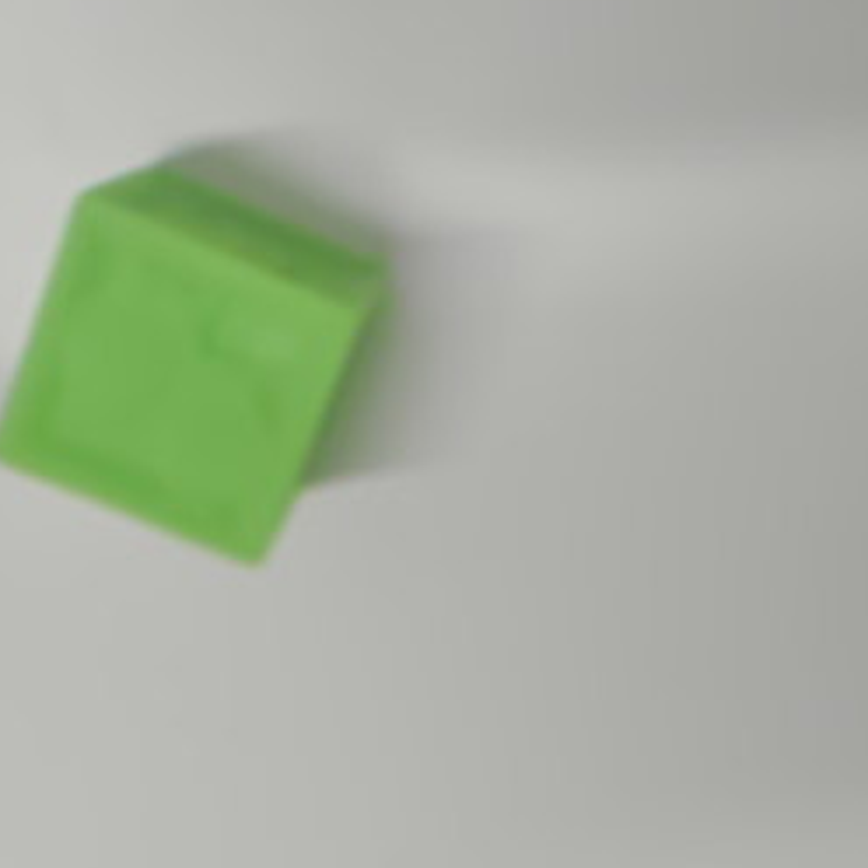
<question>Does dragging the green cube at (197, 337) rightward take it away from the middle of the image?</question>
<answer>no</answer>
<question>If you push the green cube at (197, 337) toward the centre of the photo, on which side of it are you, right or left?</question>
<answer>left</answer>
